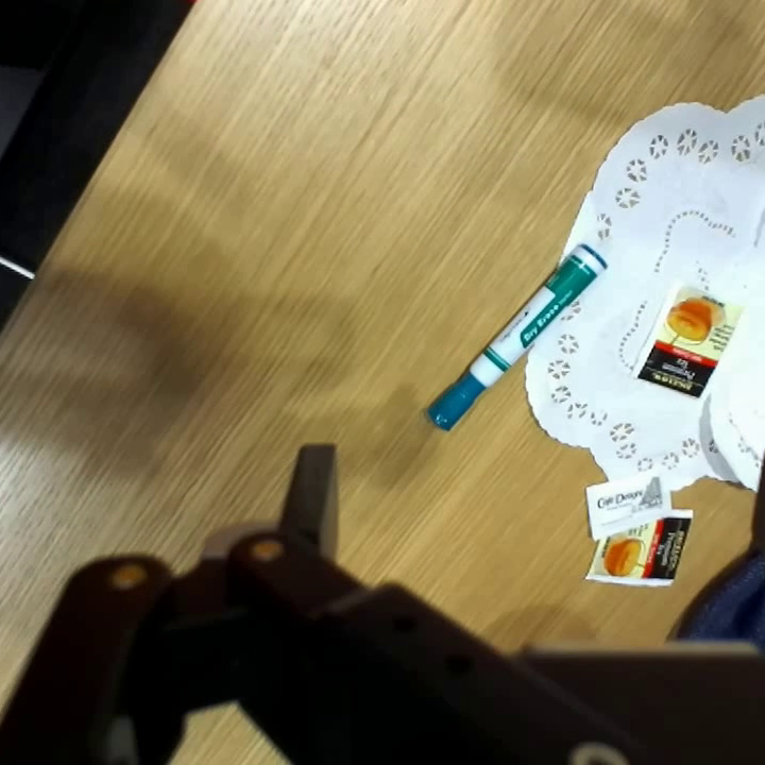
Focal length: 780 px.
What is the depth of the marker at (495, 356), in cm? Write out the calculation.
Physical size ~ 12.9 cm
Edges: (433, 423), (596, 251)
Apparent size = sqrt((596 - 433)**2 + (423 - 251)**2) = 237 px
Distance = focal length * physical size / apparent size = 780 * 12.9 / 237 = 42.5 cm
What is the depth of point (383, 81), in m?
0.39
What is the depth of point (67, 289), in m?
0.40
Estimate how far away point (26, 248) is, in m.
1.07
